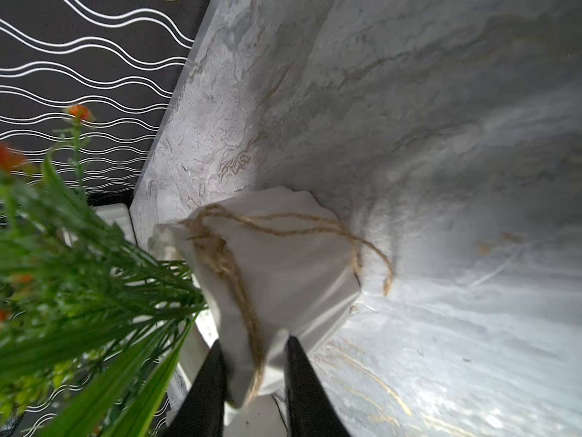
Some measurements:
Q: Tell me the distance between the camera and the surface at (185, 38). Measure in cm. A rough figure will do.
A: ~21 cm.
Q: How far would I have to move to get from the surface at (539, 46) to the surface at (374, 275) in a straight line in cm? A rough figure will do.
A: ~9 cm.
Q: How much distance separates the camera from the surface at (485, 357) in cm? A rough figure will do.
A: ~10 cm.
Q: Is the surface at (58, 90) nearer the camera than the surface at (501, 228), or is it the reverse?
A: The surface at (501, 228).
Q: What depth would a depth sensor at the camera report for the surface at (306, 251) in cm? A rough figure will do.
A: ~11 cm.
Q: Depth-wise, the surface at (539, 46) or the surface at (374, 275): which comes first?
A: The surface at (539, 46).
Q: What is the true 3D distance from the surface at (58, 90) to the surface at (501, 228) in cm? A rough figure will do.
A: ~36 cm.
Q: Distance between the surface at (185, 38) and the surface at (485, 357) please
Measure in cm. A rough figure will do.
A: ~29 cm.
